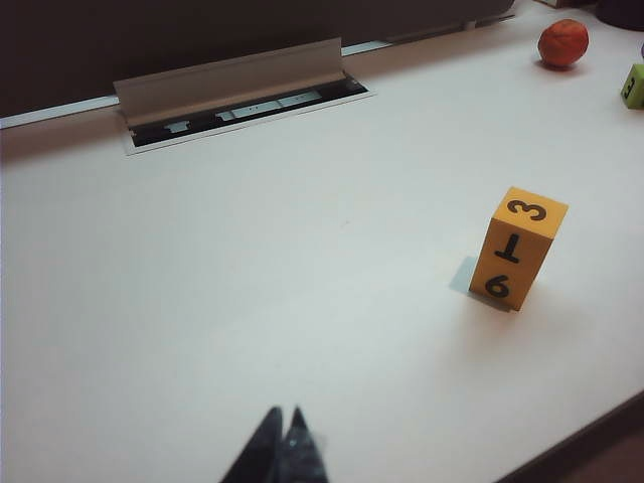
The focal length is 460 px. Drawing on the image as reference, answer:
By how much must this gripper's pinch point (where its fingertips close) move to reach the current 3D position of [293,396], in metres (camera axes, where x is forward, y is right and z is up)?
(0.280, -0.021, -0.089)

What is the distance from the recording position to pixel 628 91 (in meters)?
0.759

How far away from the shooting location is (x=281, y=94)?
77.4cm

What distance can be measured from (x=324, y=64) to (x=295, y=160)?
288mm

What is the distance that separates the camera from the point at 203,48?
749 millimetres

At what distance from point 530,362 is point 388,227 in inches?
8.08

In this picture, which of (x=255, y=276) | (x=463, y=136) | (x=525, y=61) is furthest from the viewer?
(x=525, y=61)

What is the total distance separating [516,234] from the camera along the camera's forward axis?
15.23 inches

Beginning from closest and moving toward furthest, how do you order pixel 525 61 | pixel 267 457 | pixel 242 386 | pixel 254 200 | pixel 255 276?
pixel 267 457, pixel 242 386, pixel 255 276, pixel 254 200, pixel 525 61

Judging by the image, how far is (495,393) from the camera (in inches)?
14.79

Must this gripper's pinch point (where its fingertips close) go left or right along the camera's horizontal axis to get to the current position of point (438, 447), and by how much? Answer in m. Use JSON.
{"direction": "right", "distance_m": 0.090}

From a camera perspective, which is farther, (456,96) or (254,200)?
(456,96)

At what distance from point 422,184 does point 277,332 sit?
282 mm

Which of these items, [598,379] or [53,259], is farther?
[53,259]

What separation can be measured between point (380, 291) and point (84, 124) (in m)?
0.540

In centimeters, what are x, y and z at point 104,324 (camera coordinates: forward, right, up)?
(42.9, -21.1, -7.6)

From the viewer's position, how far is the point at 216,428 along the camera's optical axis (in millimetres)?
357

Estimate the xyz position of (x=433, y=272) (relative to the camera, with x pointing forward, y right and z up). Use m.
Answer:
(0.473, 0.106, -0.031)

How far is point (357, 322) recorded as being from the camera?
0.428 meters

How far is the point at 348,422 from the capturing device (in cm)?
36.0

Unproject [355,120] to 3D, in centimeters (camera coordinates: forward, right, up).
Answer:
(70.8, 3.9, 19.0)

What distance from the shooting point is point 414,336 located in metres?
0.417

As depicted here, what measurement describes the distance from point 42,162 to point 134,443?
0.447 meters

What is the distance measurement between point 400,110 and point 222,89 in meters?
0.297

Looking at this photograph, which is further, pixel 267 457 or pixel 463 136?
pixel 463 136

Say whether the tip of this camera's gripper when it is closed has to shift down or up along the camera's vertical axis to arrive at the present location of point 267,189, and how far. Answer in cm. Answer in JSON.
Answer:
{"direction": "up", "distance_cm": 10.5}

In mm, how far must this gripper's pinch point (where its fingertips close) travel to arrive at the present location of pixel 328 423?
284
